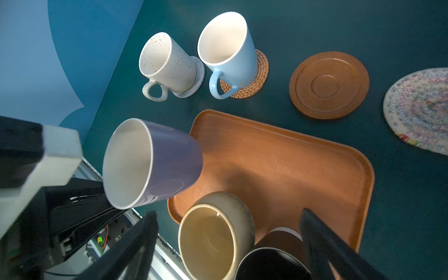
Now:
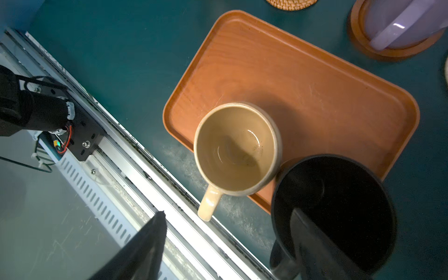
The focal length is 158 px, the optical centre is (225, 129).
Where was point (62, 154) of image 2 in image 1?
[103, 249]
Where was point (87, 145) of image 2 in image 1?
[119, 239]
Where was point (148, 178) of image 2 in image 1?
[165, 261]
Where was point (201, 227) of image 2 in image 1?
out of view
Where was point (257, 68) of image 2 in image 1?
[230, 150]
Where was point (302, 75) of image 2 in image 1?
[265, 148]
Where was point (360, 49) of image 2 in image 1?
[306, 116]
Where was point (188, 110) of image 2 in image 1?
[186, 195]
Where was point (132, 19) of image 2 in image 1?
hidden
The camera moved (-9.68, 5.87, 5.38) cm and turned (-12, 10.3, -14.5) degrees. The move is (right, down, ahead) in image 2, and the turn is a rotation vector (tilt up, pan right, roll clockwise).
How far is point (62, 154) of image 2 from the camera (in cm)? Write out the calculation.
Same point in image 1: (103, 249)
Lens distortion: small, but non-square pixels can throw off triangulation
Depth by eye ≈ 30.9 cm
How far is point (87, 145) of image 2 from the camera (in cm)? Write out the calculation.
Same point in image 1: (119, 239)
Lens distortion: small, but non-square pixels can throw off triangulation
Depth by eye ≈ 28.8 cm
